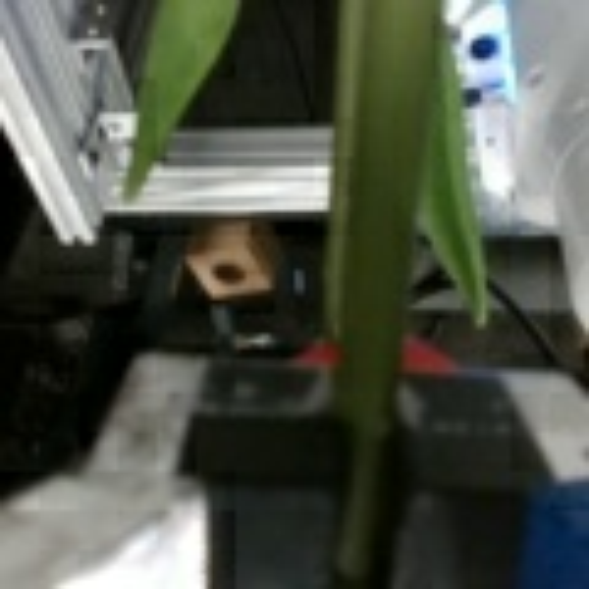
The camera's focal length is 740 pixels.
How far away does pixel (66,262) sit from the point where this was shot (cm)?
approx. 202.8 cm
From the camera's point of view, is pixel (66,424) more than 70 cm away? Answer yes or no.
yes
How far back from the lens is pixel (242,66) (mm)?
approx. 1440 mm
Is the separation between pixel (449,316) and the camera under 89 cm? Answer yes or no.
no
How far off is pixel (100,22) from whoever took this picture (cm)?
approx. 51.1 cm
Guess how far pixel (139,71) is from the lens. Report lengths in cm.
approx. 70.9 cm
